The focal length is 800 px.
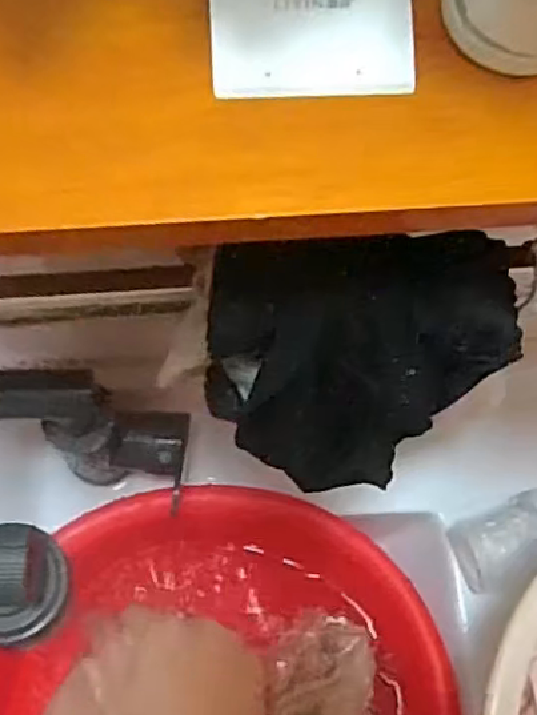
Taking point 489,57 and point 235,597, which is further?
point 235,597

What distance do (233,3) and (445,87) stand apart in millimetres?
61

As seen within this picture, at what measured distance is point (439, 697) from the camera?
54.0 cm

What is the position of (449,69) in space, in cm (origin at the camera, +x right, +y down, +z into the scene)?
(4.9, -7.6, 22.8)

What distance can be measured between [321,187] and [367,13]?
0.051m

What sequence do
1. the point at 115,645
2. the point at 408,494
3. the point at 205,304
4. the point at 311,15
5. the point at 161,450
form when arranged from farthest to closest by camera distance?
1. the point at 408,494
2. the point at 161,450
3. the point at 115,645
4. the point at 205,304
5. the point at 311,15

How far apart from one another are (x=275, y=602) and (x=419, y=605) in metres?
0.119

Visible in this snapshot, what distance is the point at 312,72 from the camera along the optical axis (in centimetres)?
22.5

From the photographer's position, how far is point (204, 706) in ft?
1.386

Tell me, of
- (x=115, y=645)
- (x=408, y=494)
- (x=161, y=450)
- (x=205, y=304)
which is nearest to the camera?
(x=205, y=304)

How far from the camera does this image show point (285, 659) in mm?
587

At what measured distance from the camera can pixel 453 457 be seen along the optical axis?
0.582 meters

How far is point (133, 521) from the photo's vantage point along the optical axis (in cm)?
53.6

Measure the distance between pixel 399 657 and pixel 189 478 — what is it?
198mm

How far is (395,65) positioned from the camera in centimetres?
22.6

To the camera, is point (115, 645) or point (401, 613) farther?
point (401, 613)

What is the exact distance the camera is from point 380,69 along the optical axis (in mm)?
226

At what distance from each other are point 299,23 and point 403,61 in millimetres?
30

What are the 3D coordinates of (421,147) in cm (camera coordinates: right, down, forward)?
(4.0, -5.5, 22.0)

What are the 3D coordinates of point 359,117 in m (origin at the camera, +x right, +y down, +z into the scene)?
(0.024, -0.063, 0.223)

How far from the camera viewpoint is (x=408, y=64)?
226mm

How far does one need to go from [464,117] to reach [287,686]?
0.463m
